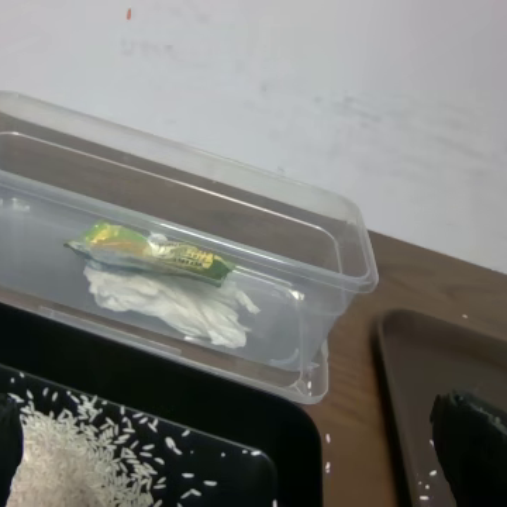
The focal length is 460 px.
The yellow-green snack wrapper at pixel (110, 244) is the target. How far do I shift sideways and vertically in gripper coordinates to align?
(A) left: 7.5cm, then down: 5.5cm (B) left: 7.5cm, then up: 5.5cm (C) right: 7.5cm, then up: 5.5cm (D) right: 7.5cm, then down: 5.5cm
(A) left: 7.5cm, then down: 5.5cm
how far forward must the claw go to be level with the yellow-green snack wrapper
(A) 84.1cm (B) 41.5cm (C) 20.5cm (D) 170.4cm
(C) 20.5cm
